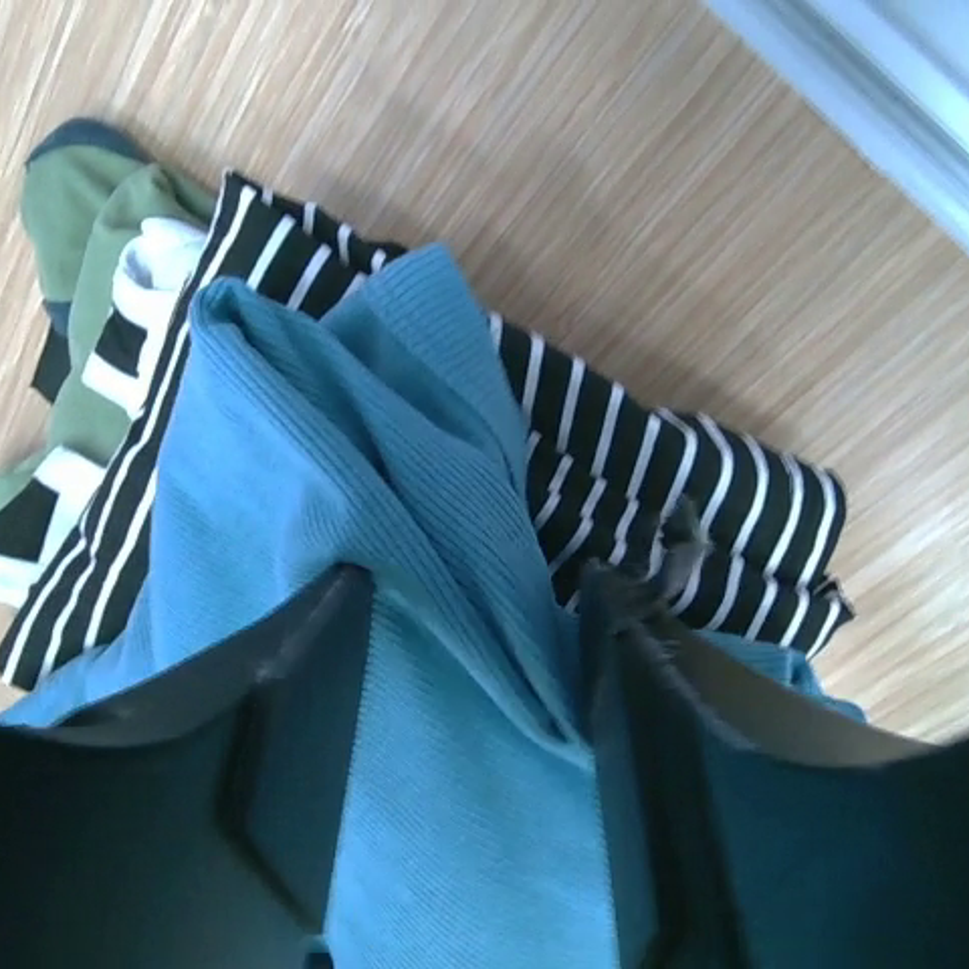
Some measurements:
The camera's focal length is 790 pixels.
Does the cloth at (772, 505) lie left or right of the jaws?
Right.

How much farther forward along the approach axis is the cloth at (772, 505) than the fingertips? Roughly is fine. Say it as you would aloud.
Three centimetres.

